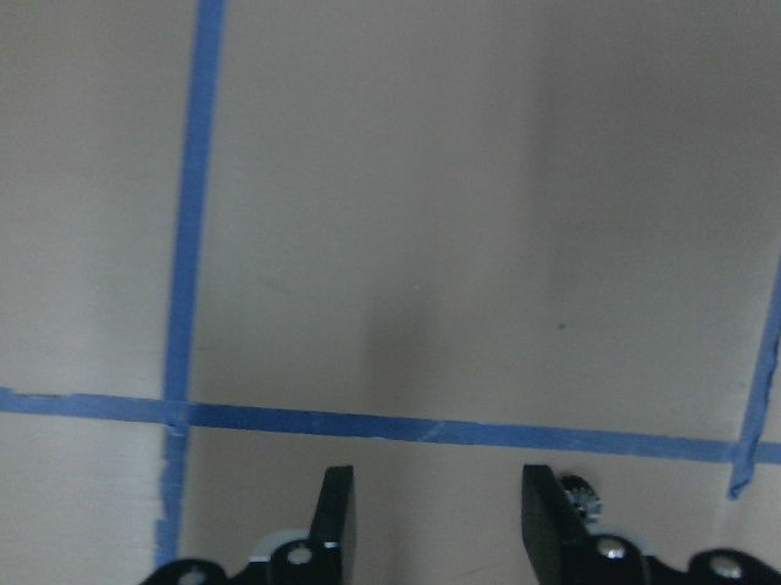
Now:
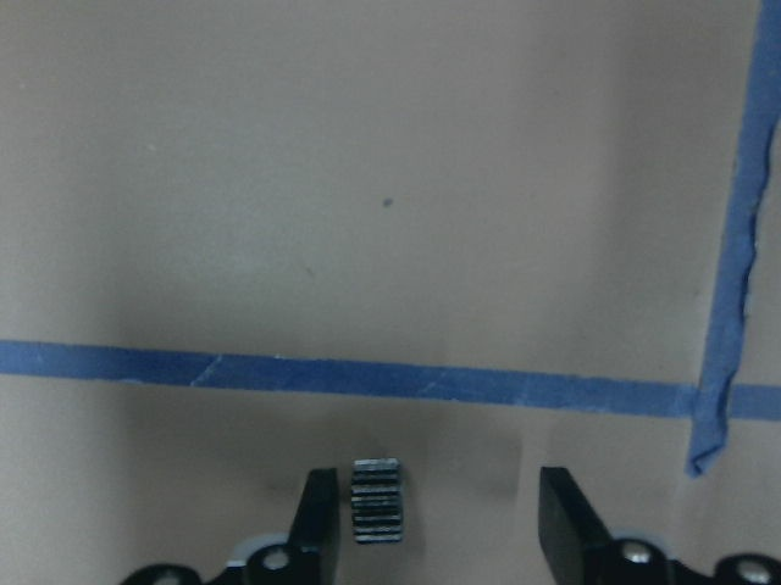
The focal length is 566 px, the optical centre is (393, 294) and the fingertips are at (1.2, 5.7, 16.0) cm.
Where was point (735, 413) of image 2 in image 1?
[759, 460]
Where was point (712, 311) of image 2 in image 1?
[749, 397]
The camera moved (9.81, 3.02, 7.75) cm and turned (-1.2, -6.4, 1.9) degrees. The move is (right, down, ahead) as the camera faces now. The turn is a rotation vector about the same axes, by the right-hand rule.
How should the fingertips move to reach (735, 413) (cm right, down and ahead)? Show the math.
Same point in image 1: (759, 460)
Lens distortion: small
Without the rotation = (759, 460) rotated by (1.2, 6.4, -1.9) degrees = (859, 446)
Disparity in x = 859 - 735 = 124 px
Pixels from centre = 859 - 393 = 466 px
Depth = (focal length * move right - pixels from centre * move ahead) / disparity = (566 * 9.81 - 466 * 7.75) / 124 = (5552.46 - 3611.5) / 124 = 1940.96 / 124 = 15.7 cm
Right of the camera = (x - centre x) * depth / focal length = (735 - 393) * 15.7 / 566 = 9.5 cm
Down from the camera = (y - centre y) * depth / focal length = (413 - 294) * 15.7 / 566 = 3.3 cm
From the fingertips = (right, down, depth) - fingertips = (9.5, 3.3, 15.7) - (1.2, 5.7, 16.0) = (8.3, -2.4, -0.3) cm
Between the fingers? no
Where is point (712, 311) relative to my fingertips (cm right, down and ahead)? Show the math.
Same point in image 1: (749, 397)
Lens distortion: small
Without the rotation = (749, 397) rotated by (1.2, 6.4, -1.9) degrees = (846, 379)
Disparity in x = 846 - 712 = 134 px
Pixels from centre = 846 - 393 = 453 px
Depth = (focal length * move right - pixels from centre * move ahead) / disparity = (566 * 9.81 - 453 * 7.75) / 134 = (5552.46 - 3510.75) / 134 = 2041.71 / 134 = 15.2 cm
Right of the camera = (x - centre x) * depth / focal length = (712 - 393) * 15.2 / 566 = 8.6 cm
Down from the camera = (y - centre y) * depth / focal length = (311 - 294) * 15.2 / 566 = 0.5 cm
From the fingertips = (right, down, depth) - fingertips = (8.6, 0.5, 15.2) - (1.2, 5.7, 16.0) = (7.4, -5.2, -0.8) cm
Between the fingers? no
